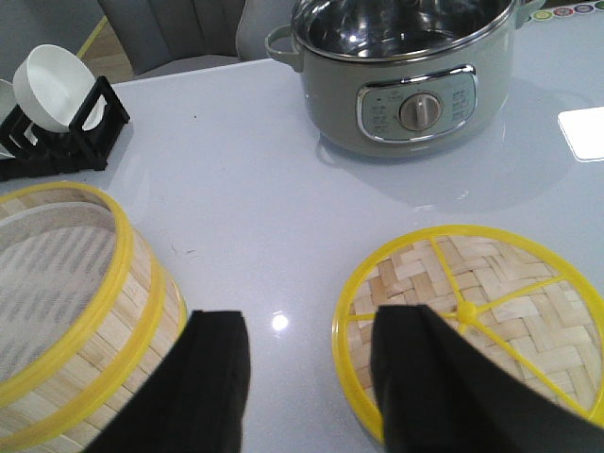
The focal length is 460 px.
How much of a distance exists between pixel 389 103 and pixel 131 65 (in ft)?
3.975

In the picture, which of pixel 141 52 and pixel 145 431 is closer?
pixel 145 431

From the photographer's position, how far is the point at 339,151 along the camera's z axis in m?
0.584

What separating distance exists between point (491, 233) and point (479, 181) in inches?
3.52

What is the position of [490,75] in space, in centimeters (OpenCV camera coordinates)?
(19.3, -14.2, 47.3)

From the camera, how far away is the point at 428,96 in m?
0.455

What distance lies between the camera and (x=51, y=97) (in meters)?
0.642

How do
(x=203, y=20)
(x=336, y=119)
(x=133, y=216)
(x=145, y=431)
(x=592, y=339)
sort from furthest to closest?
(x=203, y=20)
(x=133, y=216)
(x=336, y=119)
(x=592, y=339)
(x=145, y=431)

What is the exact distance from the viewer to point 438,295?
386 millimetres

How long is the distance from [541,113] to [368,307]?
13.25 inches

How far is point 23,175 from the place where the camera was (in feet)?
2.236

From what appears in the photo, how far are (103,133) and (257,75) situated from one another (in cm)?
25.0

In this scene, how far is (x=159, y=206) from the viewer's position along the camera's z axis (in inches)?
22.97

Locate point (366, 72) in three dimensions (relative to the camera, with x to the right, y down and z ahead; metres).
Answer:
(0.066, -0.139, 0.453)

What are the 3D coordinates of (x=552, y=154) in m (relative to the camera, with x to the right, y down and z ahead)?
(0.276, -0.067, 0.510)

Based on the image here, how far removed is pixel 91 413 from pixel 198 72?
584 mm

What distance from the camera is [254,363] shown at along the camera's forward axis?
41.9 cm

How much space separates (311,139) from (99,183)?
296mm

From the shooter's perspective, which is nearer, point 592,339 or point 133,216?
point 592,339

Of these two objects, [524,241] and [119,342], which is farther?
[524,241]

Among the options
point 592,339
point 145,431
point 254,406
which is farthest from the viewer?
point 254,406

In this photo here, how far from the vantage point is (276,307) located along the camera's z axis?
0.454m

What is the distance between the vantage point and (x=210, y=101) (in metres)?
0.719
